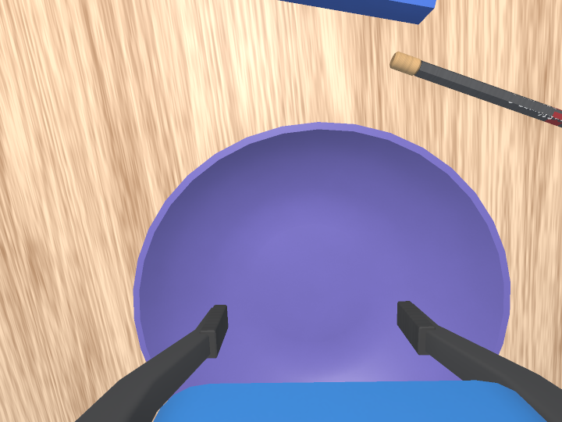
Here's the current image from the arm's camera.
The direct distance between the pencil located at (475, 88) and the bowl located at (321, 259) works out to 0.121m.
The direct distance between the spot at (345, 294) and the spot at (378, 98) works out to 0.114m.
The direct distance between the spot at (279, 90) and the spot at (219, 233) works out to 0.085m.
The direct distance between the spot at (256, 17) and the spot at (113, 330) works out to 0.205m.
Along the camera's viewing axis, the spot at (219, 233) is 0.156m out.
The pencil located at (475, 88) is at a depth of 0.144m.
